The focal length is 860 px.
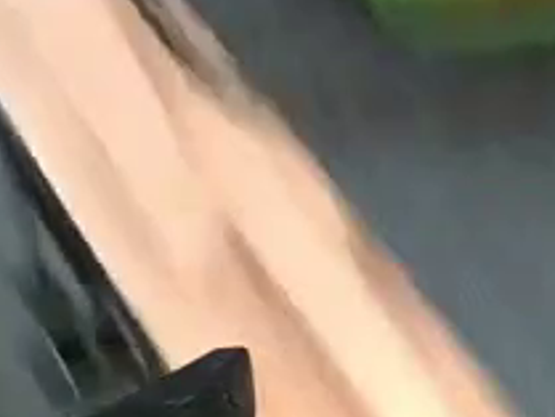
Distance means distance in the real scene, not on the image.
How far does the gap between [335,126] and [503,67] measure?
0.301 ft

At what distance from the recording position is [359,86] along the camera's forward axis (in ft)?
1.307

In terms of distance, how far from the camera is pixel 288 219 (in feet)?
1.418

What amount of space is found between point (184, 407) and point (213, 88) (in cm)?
38.2

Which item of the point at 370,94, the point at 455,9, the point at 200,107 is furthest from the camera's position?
the point at 200,107

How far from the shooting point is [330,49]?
16.09 inches

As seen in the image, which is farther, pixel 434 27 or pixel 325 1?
pixel 325 1

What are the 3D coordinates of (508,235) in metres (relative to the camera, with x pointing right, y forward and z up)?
(0.096, 0.347, -0.011)

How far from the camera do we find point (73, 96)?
542 mm

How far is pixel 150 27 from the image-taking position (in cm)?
49.4

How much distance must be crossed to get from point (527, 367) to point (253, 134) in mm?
184

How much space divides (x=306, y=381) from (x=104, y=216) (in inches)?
6.67

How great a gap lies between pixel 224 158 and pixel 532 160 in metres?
0.177

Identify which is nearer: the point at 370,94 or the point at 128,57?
the point at 370,94

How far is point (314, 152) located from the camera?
1.375 ft

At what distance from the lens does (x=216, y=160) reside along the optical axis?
1.524ft

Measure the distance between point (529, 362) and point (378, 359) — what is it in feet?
0.258

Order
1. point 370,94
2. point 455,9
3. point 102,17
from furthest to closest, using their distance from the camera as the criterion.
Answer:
point 102,17, point 370,94, point 455,9

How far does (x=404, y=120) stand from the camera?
15.03 inches

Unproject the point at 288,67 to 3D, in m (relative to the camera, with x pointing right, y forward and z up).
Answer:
(0.007, 0.427, 0.068)

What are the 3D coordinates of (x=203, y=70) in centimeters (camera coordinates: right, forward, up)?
(-3.5, 46.7, 7.2)

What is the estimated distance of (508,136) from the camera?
0.346 m

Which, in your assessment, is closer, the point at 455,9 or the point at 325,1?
the point at 455,9
